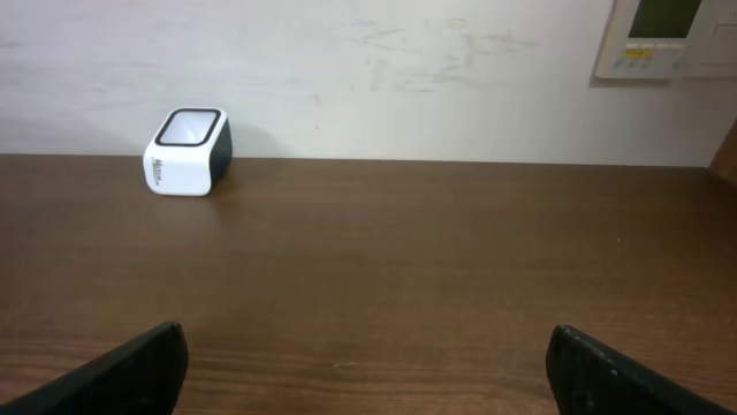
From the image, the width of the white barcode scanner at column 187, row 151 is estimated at 12.0 centimetres.
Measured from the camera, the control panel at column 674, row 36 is 51.5 centimetres away.
